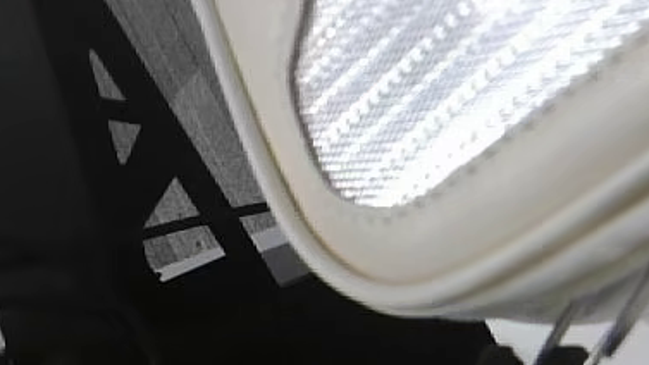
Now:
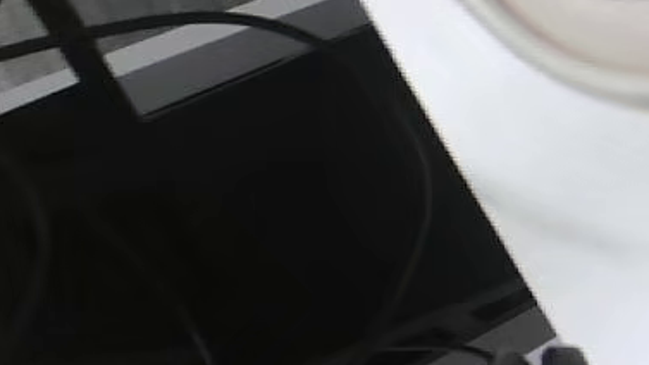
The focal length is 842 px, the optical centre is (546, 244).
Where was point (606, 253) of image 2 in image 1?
out of view
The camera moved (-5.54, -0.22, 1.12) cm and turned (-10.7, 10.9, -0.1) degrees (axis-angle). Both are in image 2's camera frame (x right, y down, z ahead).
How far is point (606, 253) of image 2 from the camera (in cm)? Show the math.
Match in image 1: out of view, so can't triangulate
Estimated depth ≈ 26.7 cm
